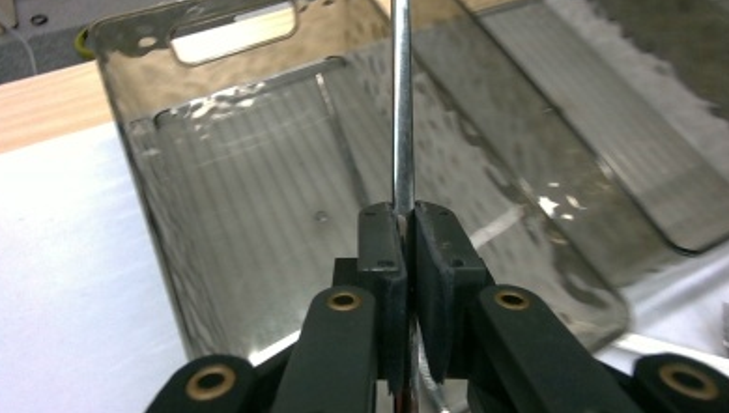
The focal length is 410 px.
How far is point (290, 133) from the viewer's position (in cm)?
28.1

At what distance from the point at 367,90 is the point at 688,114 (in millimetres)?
231

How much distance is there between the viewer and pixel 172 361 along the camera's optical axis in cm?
20.8

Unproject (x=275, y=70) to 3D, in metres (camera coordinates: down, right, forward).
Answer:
(-0.103, -0.067, 0.307)

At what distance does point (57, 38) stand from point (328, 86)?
4.786 ft

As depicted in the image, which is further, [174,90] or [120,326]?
[174,90]

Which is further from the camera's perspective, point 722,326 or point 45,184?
point 45,184

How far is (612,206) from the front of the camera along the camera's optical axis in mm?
187

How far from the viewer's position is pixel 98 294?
0.223 meters

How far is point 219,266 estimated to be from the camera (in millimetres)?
231

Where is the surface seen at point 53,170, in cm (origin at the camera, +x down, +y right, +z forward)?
(-2.3, -20.0, 26.1)

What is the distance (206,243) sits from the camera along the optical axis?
238mm

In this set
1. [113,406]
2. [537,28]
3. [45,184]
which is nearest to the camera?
[113,406]

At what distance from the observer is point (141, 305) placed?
22.1 cm

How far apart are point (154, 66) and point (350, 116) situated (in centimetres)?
13.1

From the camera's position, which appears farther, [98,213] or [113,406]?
[98,213]

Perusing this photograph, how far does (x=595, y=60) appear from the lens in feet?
1.090

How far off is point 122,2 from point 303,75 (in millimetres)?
1480

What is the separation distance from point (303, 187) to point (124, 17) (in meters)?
0.138

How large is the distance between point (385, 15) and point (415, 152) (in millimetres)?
84

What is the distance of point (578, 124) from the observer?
0.297m

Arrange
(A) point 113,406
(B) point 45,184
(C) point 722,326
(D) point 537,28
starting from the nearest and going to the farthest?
(A) point 113,406 → (C) point 722,326 → (B) point 45,184 → (D) point 537,28

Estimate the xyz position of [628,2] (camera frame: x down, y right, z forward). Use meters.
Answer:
(-0.153, 0.198, 0.299)
